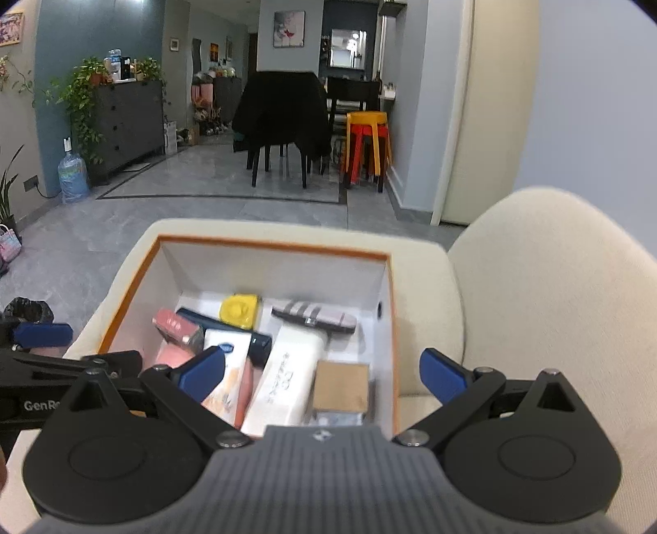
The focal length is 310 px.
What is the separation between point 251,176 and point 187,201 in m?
0.53

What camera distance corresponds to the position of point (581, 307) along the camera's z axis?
0.23 m

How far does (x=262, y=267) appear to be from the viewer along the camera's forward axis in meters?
0.36

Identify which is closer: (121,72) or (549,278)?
(549,278)

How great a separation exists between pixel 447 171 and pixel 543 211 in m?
1.43

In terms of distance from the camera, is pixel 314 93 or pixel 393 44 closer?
pixel 314 93

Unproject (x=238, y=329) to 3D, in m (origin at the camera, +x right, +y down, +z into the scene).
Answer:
(-0.100, 0.059, 0.341)

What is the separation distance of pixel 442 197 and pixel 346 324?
1604mm

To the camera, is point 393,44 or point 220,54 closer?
point 393,44

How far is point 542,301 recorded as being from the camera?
286 mm

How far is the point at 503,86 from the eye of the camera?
1238 millimetres

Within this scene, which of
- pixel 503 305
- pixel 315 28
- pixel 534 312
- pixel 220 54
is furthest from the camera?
pixel 220 54

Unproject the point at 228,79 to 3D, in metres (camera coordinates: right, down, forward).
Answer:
(-1.711, -3.528, 4.367)

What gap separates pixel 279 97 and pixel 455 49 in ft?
3.73

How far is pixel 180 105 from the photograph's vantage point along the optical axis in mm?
3554

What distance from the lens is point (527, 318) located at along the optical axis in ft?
0.98

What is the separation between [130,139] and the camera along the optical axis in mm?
2401

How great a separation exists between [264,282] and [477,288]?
1.017 ft

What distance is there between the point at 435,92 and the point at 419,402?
158.9 centimetres

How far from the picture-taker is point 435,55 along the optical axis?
47.69 inches

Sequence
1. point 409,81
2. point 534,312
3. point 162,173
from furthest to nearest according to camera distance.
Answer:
point 162,173 → point 409,81 → point 534,312

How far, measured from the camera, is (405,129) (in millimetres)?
1720

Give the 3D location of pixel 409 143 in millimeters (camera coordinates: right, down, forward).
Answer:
(497, -798, 1639)
